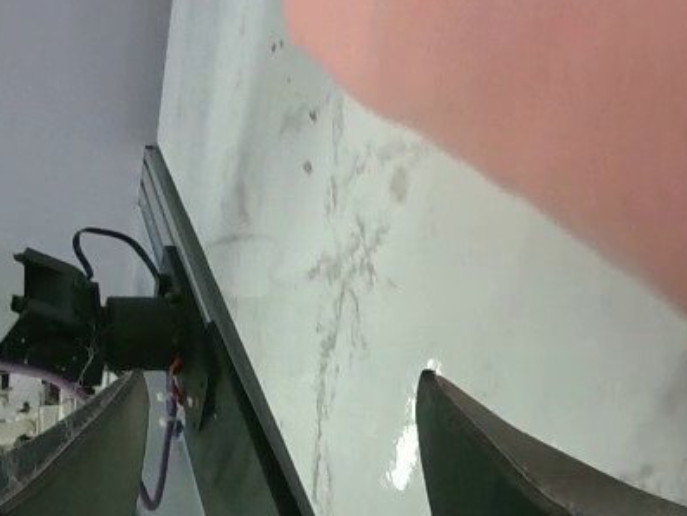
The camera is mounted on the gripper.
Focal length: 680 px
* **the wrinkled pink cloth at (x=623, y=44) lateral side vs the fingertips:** Right.
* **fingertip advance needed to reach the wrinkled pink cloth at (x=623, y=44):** 69 millimeters.
